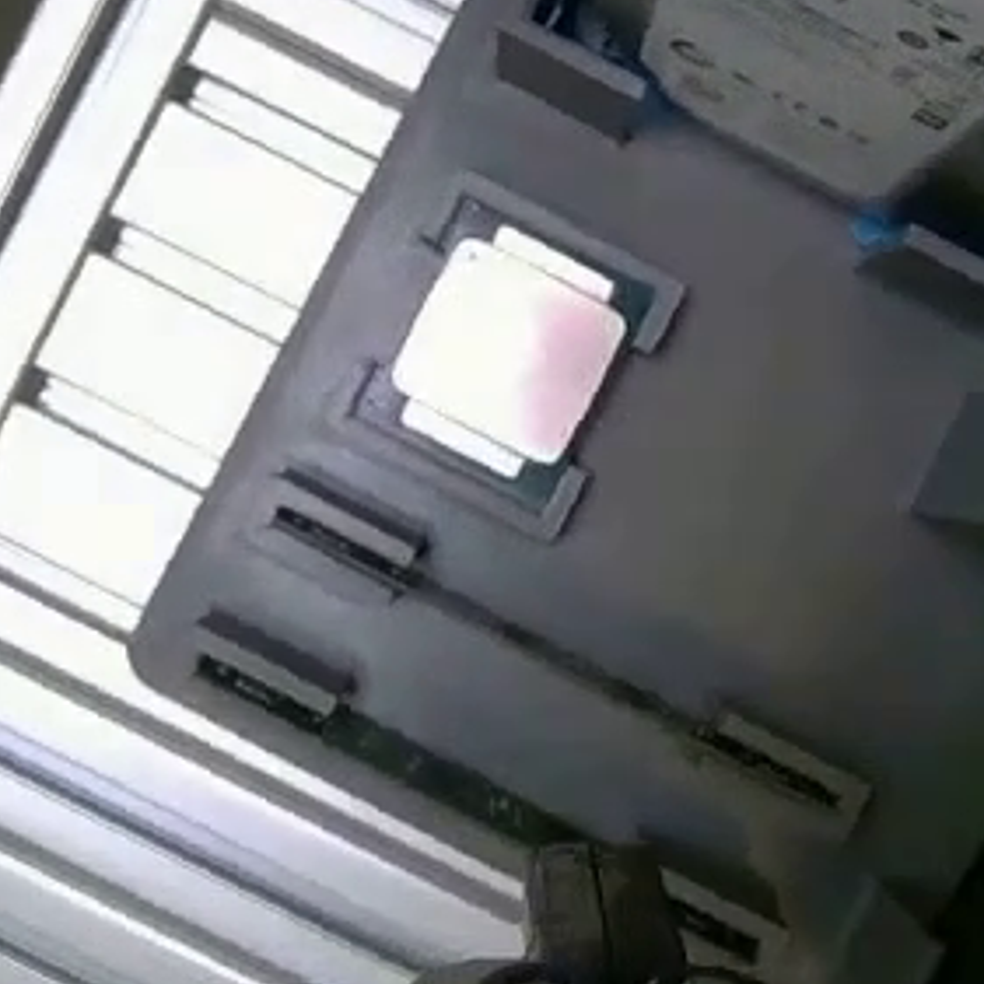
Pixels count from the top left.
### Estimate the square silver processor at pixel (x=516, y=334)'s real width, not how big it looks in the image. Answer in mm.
The square silver processor at pixel (x=516, y=334): about 43mm.

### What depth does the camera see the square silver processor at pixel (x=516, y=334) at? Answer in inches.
12in, roughly.

